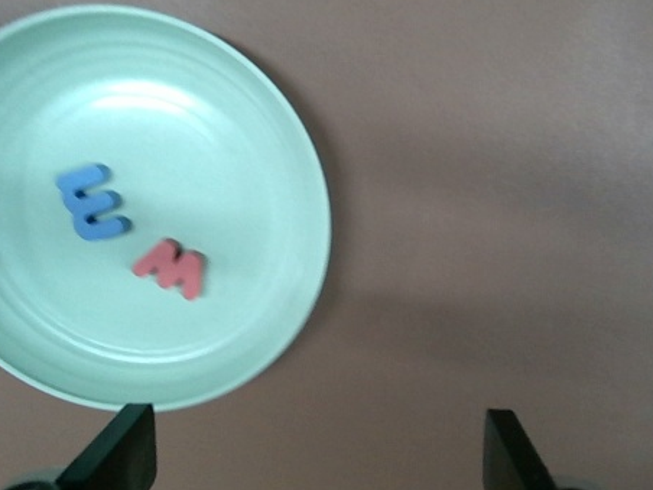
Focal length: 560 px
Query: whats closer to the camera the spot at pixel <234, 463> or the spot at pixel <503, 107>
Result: The spot at pixel <503, 107>
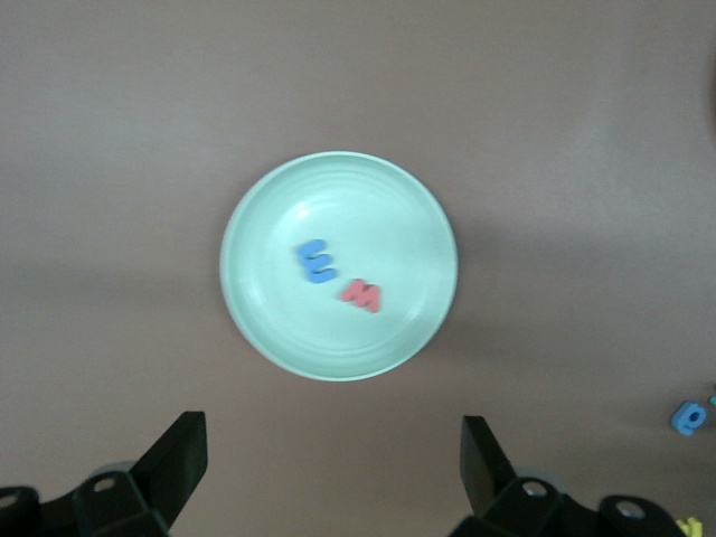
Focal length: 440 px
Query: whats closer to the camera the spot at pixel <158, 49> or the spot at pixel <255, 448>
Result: The spot at pixel <158, 49>
